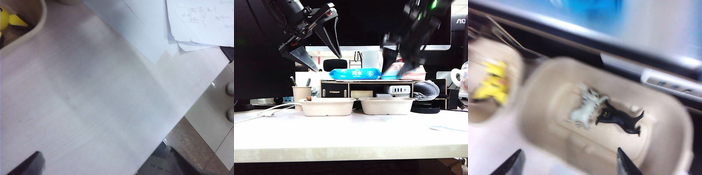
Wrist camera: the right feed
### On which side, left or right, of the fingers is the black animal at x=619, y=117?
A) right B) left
A

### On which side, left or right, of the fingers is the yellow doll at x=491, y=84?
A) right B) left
B

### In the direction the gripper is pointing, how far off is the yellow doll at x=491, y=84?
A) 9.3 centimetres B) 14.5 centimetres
B

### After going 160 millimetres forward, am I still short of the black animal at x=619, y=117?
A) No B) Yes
A

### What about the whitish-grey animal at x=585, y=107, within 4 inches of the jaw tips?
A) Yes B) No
B

